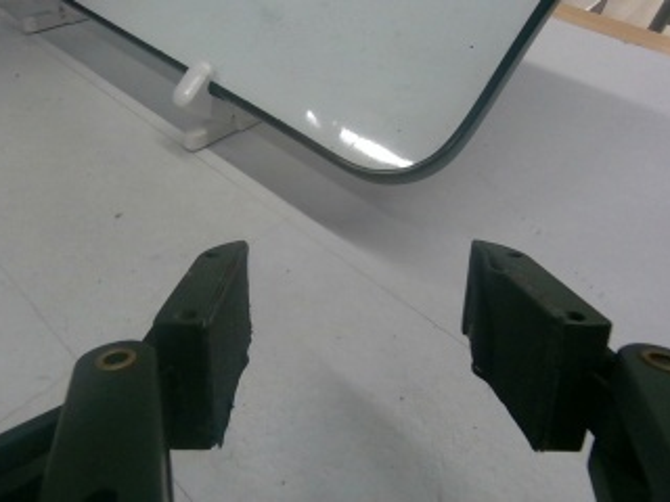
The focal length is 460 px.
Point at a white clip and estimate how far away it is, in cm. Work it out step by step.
Pixel: (227, 120)
Edge pixels: (190, 65), (223, 136)
Apparent span = √((223 − 190)² + (136 − 65)²) = 78 px
True span ≈ 3.6 cm
Distance from the camera = focal length × true span ÷ apparent span = 460 × 3.6 ÷ 78 = 21.2 cm
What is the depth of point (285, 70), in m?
0.19
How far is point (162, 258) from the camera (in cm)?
17.7
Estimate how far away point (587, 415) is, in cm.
7.1
